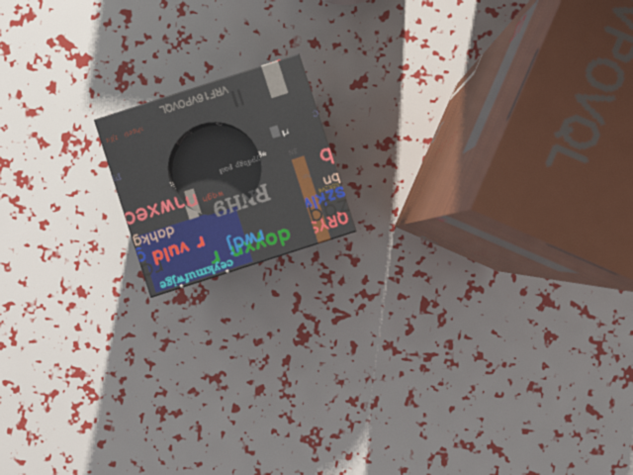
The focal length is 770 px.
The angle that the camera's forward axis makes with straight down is 0°.
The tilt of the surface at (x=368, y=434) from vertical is 90°.
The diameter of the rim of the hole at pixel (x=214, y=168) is 1 in.
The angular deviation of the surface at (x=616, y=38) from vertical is 90°.
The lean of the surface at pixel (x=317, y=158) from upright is 90°.
